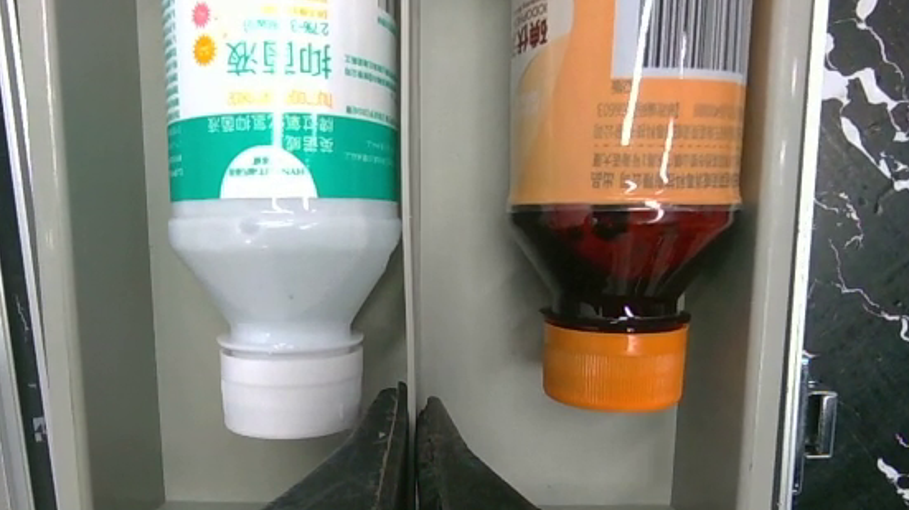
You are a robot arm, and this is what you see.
The real width of the orange cap is roughly 0.015m.
Measured end to end, the orange cap is approximately 0.027m.
The estimated depth of the white bottle @ (279, 17) from the camera is 0.111m.
